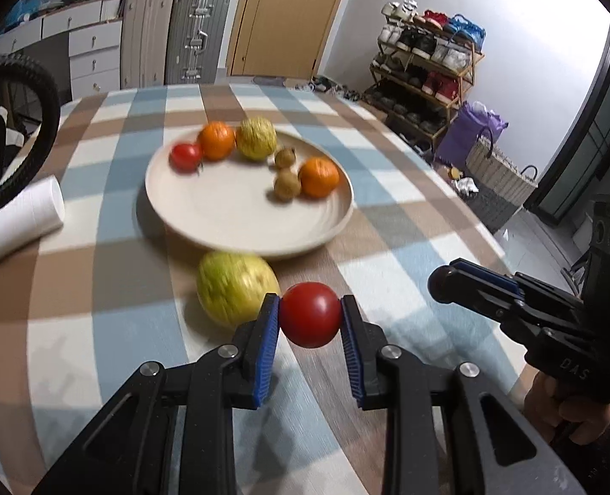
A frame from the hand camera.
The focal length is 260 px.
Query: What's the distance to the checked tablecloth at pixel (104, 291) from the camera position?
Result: About 0.167m.
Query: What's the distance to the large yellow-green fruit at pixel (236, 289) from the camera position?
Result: About 0.153m.
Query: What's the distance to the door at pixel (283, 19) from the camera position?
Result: About 1.715m.
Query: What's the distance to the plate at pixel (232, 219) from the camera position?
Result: About 0.249m.
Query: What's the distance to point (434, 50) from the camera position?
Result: About 1.211m.
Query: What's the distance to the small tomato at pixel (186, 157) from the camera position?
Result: About 0.260m.
